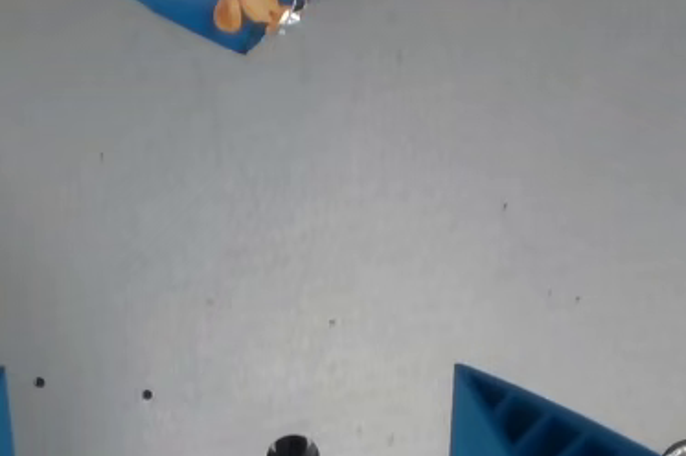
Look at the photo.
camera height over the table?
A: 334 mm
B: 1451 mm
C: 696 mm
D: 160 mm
A
